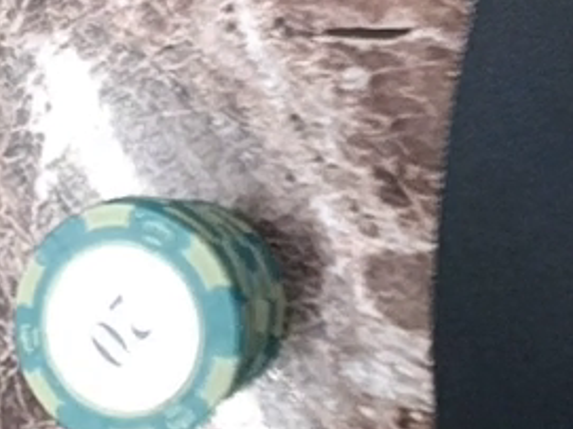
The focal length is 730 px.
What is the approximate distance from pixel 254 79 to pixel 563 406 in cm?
8.6

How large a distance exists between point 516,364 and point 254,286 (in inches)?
1.99

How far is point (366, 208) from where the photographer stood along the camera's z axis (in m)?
0.134

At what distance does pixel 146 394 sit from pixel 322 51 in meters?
0.070

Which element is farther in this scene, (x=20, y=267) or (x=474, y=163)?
(x=20, y=267)

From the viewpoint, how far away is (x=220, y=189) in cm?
14.0

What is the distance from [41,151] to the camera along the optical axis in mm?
148

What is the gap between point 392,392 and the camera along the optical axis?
13.3cm

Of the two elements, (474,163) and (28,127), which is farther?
(28,127)

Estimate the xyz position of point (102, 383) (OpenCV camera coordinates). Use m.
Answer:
(-0.030, 0.026, 0.112)

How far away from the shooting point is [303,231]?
13.7 centimetres

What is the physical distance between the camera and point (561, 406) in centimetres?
12.5

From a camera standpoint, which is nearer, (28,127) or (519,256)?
(519,256)

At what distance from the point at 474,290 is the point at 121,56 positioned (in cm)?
8.4

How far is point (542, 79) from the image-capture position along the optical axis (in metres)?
0.126

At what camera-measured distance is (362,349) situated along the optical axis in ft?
0.441

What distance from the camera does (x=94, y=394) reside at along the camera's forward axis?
0.368 ft

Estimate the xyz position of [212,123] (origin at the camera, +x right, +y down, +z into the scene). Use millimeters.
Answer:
(-14, -18, 140)

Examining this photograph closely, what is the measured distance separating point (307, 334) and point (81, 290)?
45mm

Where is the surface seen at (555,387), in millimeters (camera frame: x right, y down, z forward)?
(50, 32, 125)
